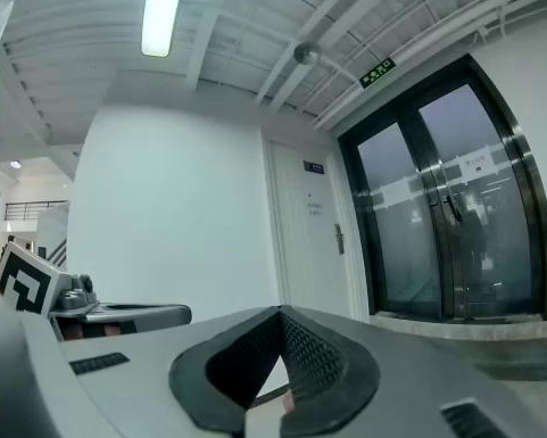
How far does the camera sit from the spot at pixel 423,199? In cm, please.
134.1
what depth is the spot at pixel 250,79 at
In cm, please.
143.6
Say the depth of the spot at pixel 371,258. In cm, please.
182.1
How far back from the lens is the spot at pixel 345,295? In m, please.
1.634
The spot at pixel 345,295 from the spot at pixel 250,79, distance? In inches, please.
95.5
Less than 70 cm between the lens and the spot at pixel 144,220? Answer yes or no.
No
